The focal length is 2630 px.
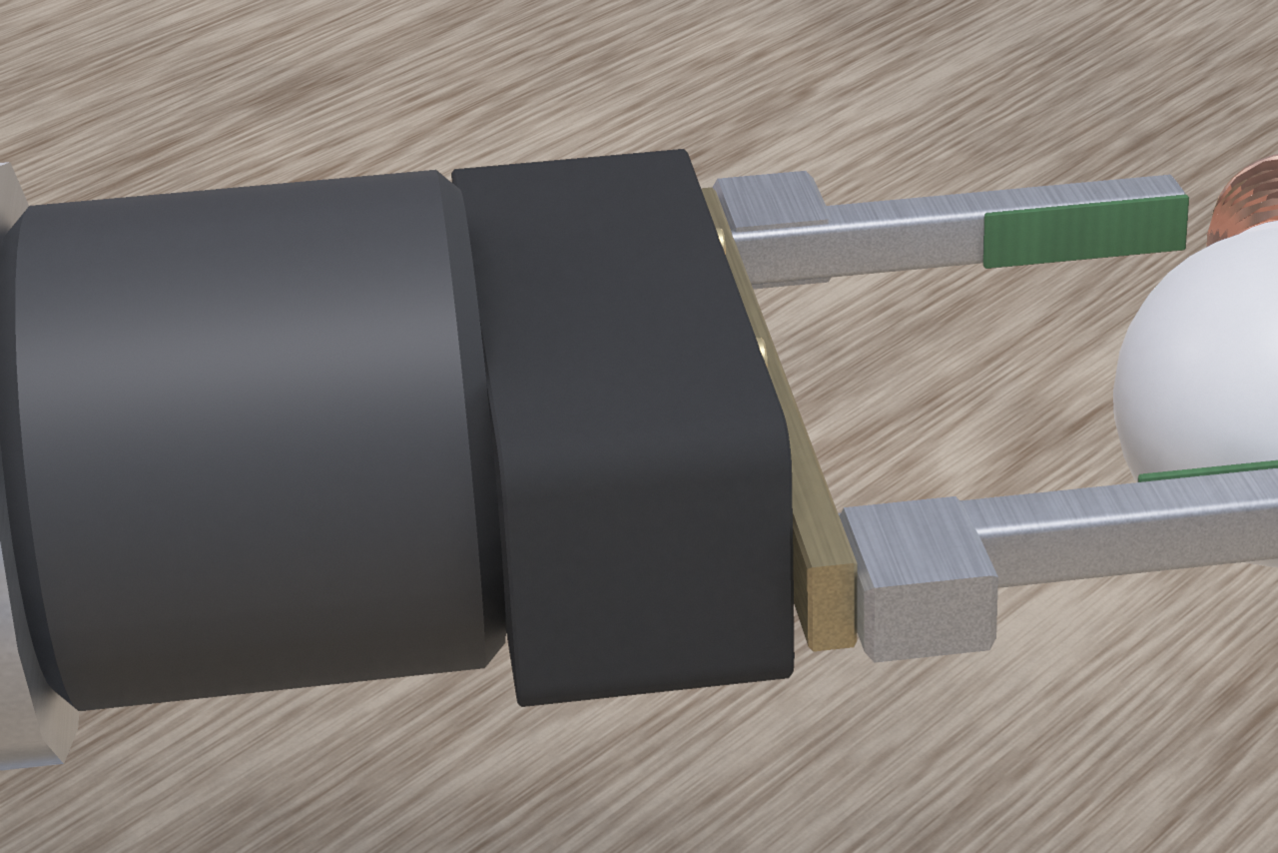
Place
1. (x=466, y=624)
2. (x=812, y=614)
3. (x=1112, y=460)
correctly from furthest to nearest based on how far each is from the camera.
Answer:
1. (x=1112, y=460)
2. (x=466, y=624)
3. (x=812, y=614)

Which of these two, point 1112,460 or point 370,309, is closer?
point 370,309

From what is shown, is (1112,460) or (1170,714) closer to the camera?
(1170,714)

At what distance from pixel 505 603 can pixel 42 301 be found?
0.069 metres

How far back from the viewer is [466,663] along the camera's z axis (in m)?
0.346

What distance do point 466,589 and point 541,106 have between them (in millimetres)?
440

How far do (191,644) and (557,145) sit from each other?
16.61 inches

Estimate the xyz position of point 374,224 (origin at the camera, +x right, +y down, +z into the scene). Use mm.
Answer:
(-34, -26, 333)

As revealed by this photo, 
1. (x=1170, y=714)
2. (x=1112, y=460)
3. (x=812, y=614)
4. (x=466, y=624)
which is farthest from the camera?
(x=1112, y=460)

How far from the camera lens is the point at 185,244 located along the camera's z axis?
13.02 inches

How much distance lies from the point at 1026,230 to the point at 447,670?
4.54 inches

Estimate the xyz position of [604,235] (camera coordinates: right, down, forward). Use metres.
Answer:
(-0.005, -0.026, 0.361)

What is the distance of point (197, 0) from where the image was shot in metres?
0.803

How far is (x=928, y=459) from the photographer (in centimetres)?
62.0

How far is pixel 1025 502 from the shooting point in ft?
1.059

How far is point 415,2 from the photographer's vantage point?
2.648 feet

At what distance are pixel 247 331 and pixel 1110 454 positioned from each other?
0.342 m

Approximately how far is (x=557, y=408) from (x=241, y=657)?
54 mm

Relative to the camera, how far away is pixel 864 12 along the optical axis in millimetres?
813

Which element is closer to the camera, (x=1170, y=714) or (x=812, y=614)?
(x=812, y=614)

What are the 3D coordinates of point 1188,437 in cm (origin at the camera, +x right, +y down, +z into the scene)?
(7.1, 0.1, 33.7)

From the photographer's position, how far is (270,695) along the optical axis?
0.543 metres

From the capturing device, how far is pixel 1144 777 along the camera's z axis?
0.532 metres
